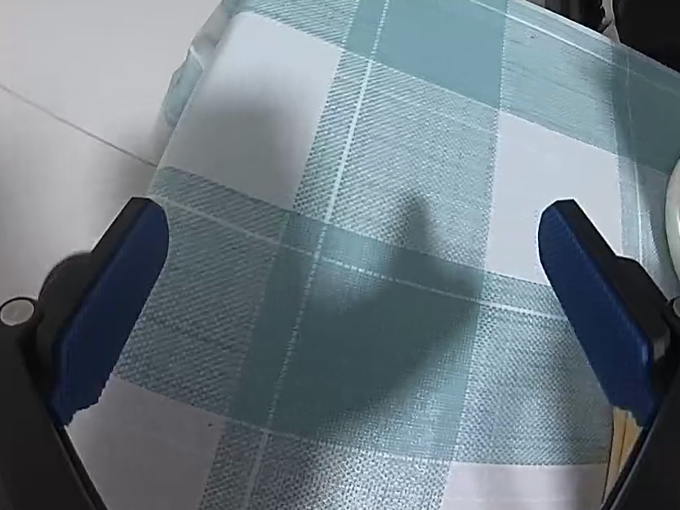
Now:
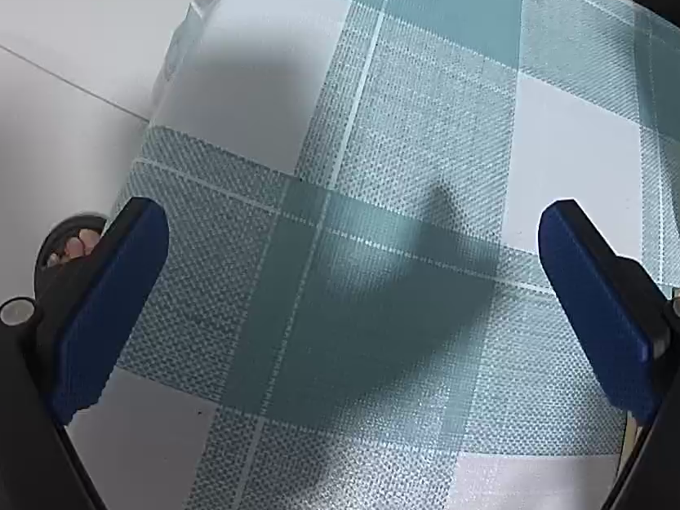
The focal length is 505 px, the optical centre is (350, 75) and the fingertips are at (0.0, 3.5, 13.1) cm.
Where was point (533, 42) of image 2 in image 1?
[514, 83]
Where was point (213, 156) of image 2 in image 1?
[217, 193]
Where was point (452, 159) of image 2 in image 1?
[437, 193]
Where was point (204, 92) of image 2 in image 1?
[208, 136]
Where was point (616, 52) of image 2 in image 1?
[595, 89]
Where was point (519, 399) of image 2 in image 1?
[506, 412]
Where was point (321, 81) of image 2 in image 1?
[315, 124]
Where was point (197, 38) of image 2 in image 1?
[198, 84]
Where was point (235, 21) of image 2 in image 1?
[235, 69]
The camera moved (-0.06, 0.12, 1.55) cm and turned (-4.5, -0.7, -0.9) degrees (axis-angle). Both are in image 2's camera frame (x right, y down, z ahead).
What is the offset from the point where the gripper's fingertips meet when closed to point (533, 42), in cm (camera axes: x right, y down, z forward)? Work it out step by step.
Same point in image 1: (514, 83)
Lens distortion: too large to triangulate
Depth by eye ≈ 20.7 cm
Right of the camera ≈ 7.9 cm
Down from the camera ≈ -1.4 cm
Offset = (right, down, depth) − fingertips = (7.9, -1.4, 20.7) − (0.0, 3.5, 13.1) = (7.9, -4.9, 7.6) cm
Between the fingers? no
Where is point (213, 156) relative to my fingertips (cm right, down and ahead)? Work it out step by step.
Same point in image 1: (217, 193)
Lens distortion: small
Corrected for the turn = (217, 193) rotated by (4.5, 0.7, 0.9) degrees = (224, 150)
Parallax in x = 224 − 213 = 11 px
Pixels from centre = 224 − 350 = -126 px
Depth = (focal length × move right − pixels from centre × move ahead) / parallax = (505 × (-0.06) − (-126) × 1.55) / 11 = (-30.3 − (-195.3)) / 11 = 165 / 11 = 15.0 cm
Right of the camera ≈ -4.2 cm
Down from the camera ≈ 2.5 cm
Offset = (right, down, depth) − fingertips = (-4.2, 2.5, 15.0) − (0.0, 3.5, 13.1) = (-4.2, -1.0, 1.9) cm
Between the fingers? no
